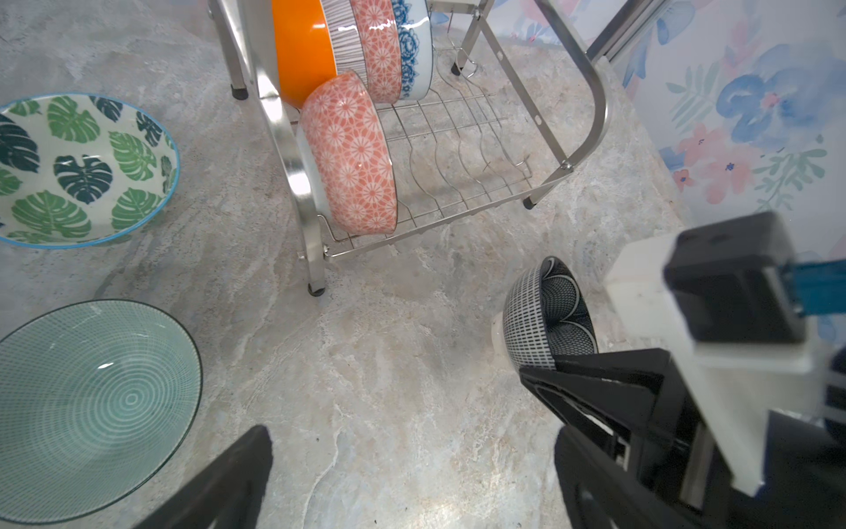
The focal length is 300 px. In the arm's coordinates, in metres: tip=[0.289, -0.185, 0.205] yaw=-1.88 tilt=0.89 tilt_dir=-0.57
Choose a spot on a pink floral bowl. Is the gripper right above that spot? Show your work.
Pink floral bowl: pixel (339, 120)
Spot straight below the gripper: (348, 415)
Offset right in the picture ≈ -0.034 m
Offset up in the picture ≈ 0.165 m
Picture right, in the arm's axes = (cos(yaw), sin(yaw)) = (cos(-1.88), sin(-1.88)) = (-0.304, -0.953)
Picture up, in the arm's axes = (-sin(yaw), cos(yaw)) = (0.953, -0.304)
Move = offset right * picture right + offset up * picture up = -0.034 * (-0.304, -0.953) + 0.165 * (0.953, -0.304) = (0.168, -0.018) m
Target = tip + move = (0.289, -0.185) + (0.168, -0.018) = (0.457, -0.203) m
Length of the move = sqrt(0.168^2 + (-0.018)^2) = 0.169 m
Lined up (within 0.02 m)? 0.169 >= 0.02, so no
